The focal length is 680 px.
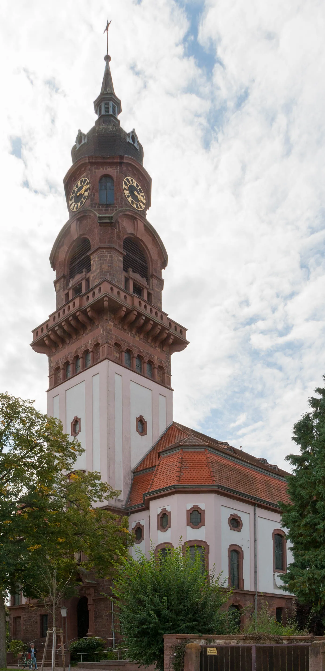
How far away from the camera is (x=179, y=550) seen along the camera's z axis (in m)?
23.9

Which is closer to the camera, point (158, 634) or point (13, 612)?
point (158, 634)

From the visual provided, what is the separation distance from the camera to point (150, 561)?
73.7ft

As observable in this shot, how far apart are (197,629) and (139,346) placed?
24985 millimetres

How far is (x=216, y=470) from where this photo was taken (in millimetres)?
35406

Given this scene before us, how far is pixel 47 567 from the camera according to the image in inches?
1144

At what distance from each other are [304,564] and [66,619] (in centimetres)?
1711

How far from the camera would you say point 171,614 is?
20.4m

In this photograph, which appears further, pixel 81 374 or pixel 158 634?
pixel 81 374

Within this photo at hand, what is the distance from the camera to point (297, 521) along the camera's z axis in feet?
86.3

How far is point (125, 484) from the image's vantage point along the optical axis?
130ft

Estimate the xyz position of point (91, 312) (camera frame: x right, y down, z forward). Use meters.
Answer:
(-4.40, -1.45, 41.97)

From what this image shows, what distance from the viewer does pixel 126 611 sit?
21016 millimetres

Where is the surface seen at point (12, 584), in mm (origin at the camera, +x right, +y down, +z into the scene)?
(-6175, 10266, 28047)

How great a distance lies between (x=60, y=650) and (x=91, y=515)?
768 cm

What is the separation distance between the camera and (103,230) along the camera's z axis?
1785 inches

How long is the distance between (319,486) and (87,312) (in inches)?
823

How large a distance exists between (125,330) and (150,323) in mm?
1942

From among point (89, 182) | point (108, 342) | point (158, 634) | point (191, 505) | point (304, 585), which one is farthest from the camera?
point (89, 182)

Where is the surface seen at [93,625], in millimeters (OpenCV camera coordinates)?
(-3578, 15033, 35281)

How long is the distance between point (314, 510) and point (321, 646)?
1183 centimetres

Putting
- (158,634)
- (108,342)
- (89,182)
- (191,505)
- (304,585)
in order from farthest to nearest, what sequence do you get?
(89,182) → (108,342) → (191,505) → (304,585) → (158,634)
